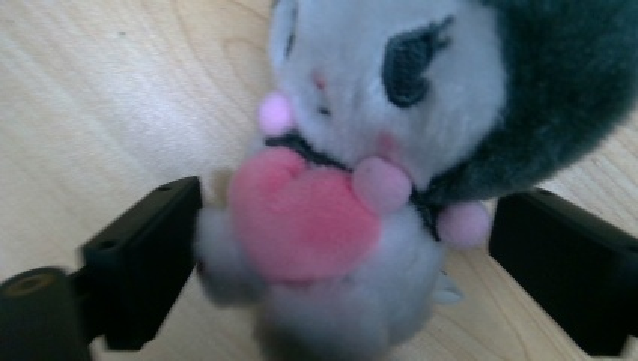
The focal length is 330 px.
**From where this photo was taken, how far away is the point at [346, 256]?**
2.5 in

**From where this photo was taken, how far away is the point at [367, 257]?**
2.5 in

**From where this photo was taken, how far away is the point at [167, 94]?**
3.9 in

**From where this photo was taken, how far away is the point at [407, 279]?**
2.6 in

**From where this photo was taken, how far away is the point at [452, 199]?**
2.4 in

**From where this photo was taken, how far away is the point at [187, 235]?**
3.2 in

